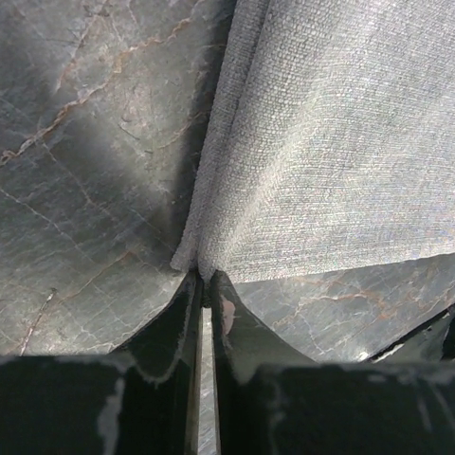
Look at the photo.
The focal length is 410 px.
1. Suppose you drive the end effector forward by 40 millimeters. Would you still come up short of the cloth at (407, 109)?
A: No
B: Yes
B
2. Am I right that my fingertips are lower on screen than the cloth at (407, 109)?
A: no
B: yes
B
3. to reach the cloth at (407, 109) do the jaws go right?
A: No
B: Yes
B
